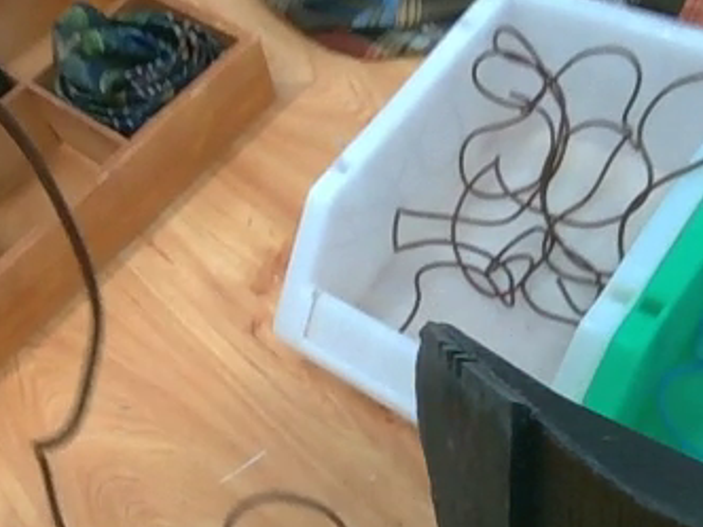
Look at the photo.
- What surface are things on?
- They are on a light brown wooden surface.
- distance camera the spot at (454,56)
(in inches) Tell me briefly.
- Looks like 15.0 in.
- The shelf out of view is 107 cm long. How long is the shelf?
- The shelf is 107 cm long.
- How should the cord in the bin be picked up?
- Grip one exposed loop and lift slowly so that the tangles don't tighten or snag on the bin.
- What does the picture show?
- A dark gripper is near a white plastic bin holding a tangled brown cord, with a green container on the right and a wooden compartment box holding dark patterned fabric on the left.
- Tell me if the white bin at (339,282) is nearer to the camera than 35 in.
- yes
